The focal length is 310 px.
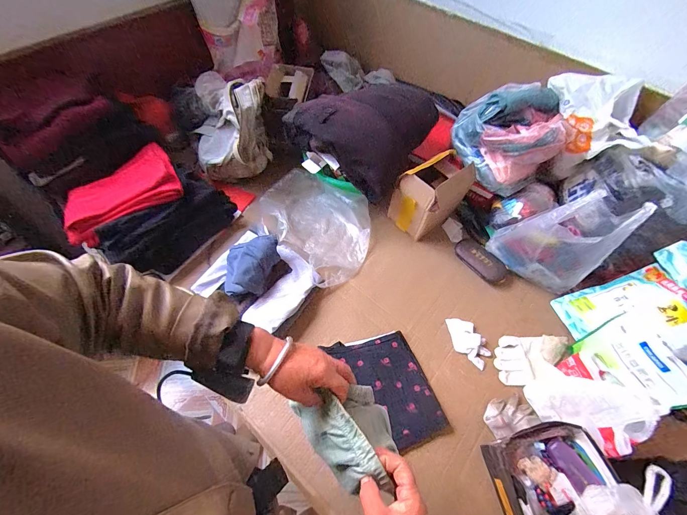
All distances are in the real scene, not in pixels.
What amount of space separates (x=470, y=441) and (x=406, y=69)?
144.3 centimetres

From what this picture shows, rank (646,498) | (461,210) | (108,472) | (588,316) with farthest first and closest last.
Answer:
(461,210)
(588,316)
(646,498)
(108,472)

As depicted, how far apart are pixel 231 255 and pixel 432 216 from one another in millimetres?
605

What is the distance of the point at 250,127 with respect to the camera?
97.6 cm

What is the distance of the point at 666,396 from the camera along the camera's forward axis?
615 mm

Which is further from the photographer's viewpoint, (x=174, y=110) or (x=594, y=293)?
(x=174, y=110)

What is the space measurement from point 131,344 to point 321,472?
22.33 inches

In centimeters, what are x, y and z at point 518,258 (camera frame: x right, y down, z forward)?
(50.6, 0.2, 89.0)

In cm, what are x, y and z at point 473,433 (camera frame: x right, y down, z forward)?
(31.1, 42.1, 73.6)

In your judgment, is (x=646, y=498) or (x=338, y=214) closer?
(x=646, y=498)

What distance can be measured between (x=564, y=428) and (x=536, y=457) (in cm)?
9.5

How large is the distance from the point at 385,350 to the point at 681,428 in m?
0.758

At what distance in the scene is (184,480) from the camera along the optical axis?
21.8 cm

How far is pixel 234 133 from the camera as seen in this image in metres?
0.982

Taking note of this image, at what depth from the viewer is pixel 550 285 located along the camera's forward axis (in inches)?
36.44

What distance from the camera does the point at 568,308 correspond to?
35.32 inches

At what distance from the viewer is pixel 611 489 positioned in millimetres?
589

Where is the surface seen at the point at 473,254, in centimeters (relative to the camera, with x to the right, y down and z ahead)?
(41.3, -1.0, 97.5)

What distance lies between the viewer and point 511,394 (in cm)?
78.5

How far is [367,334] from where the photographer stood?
2.825 feet

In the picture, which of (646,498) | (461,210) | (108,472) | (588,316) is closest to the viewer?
(108,472)

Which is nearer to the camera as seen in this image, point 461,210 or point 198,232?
point 198,232

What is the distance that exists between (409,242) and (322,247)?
287 millimetres
